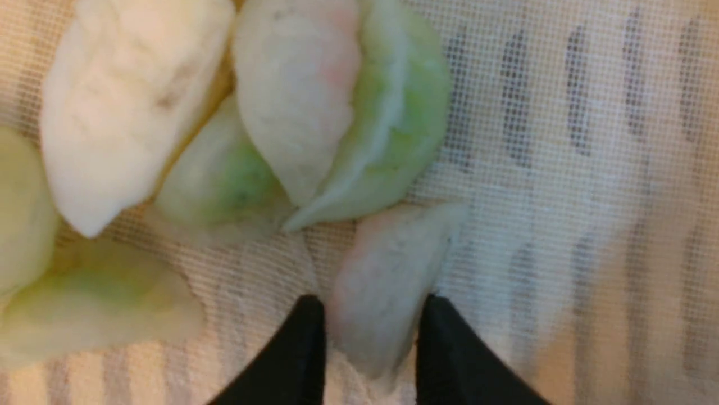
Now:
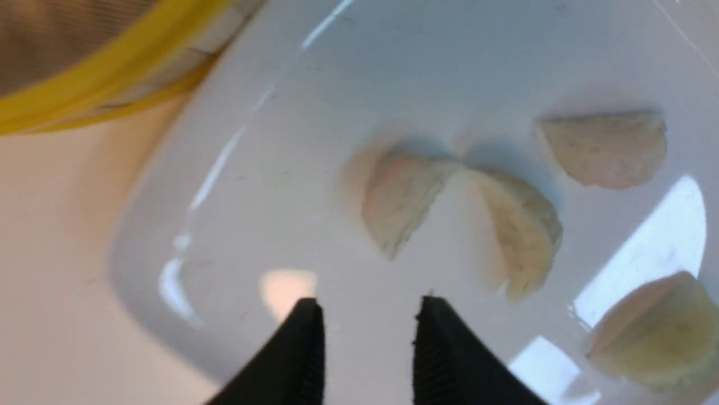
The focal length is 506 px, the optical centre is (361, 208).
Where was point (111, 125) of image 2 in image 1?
out of view
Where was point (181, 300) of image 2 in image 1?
out of view
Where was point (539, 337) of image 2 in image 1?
out of view
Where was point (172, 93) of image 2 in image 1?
out of view
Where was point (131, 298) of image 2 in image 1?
out of view
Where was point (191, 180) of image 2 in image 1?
out of view
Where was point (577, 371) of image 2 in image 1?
out of view
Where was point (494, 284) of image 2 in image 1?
out of view
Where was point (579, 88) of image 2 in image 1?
out of view
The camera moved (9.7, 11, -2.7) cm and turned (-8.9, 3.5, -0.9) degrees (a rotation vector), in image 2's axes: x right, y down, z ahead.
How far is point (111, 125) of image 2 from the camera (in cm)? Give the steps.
Match in image 1: out of view, so can't triangulate
Depth: about 18.0 cm
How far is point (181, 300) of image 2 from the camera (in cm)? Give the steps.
Match in image 1: out of view, so can't triangulate
Depth: about 19.3 cm
